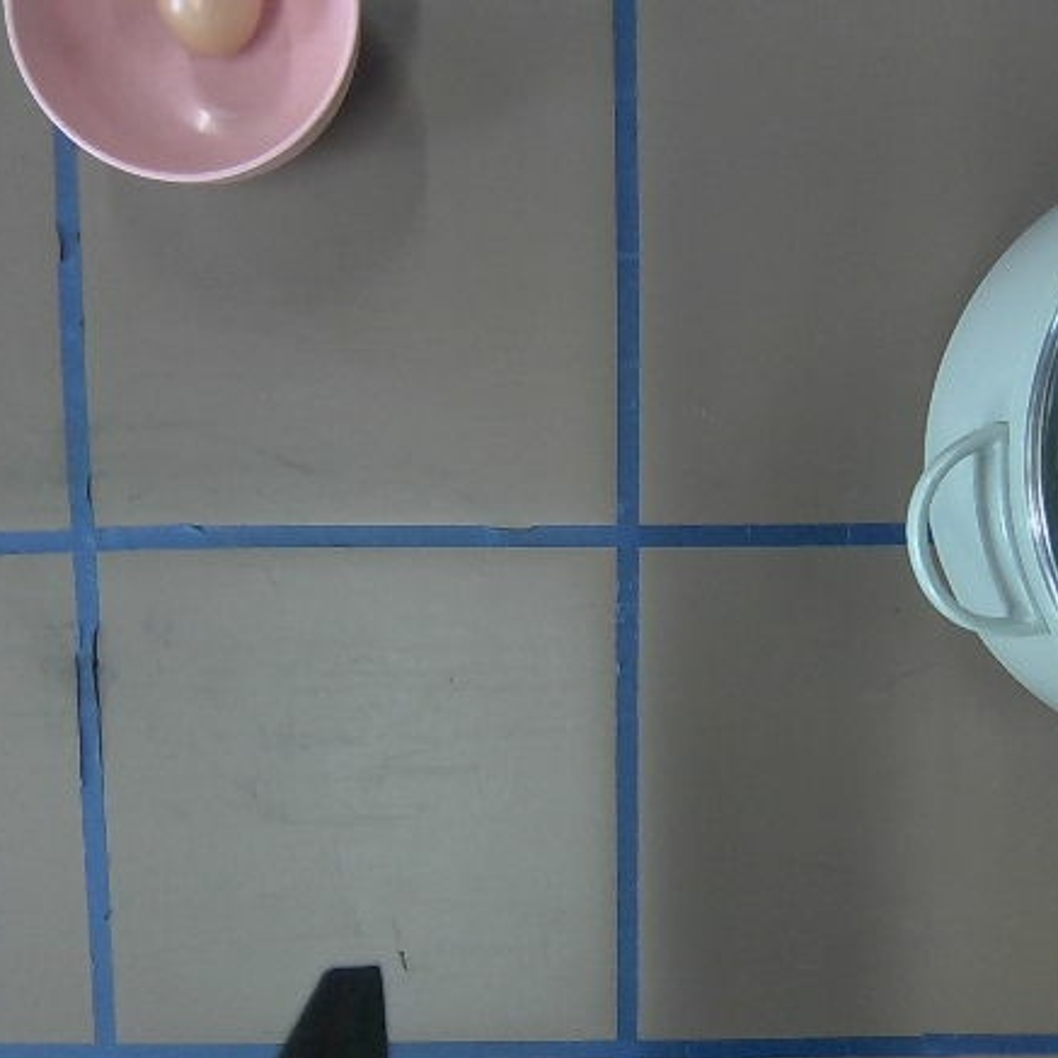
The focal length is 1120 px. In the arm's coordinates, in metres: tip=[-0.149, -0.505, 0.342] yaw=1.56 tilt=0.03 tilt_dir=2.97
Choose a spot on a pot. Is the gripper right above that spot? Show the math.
Pot: at (991, 388)
Going straight down, the gripper lands at: (656, 652)
Offset right in the image ~ 0.119 m
Offset up in the image ~ 0.107 m
Image right, in the arm's axes = (cos(yaw), sin(yaw)) = (cos(1.56), sin(1.56)) = (0.011, 1.000)
Image up, in the arm's axes = (-sin(yaw), cos(yaw)) = (-1.000, 0.011)
Move = offset right * image right + offset up * image up = 0.119 * (0.011, 1.000) + 0.107 * (-1.000, 0.011) = (-0.106, 0.120) m
New position = tip + move = (-0.149, -0.505) + (-0.106, 0.120) = (-0.255, -0.385) m
Distance to move = sqrt((-0.106)**2 + 0.120**2) = 0.160 m
Lined up (within 0.02 m)? 0.160 >= 0.02, so no
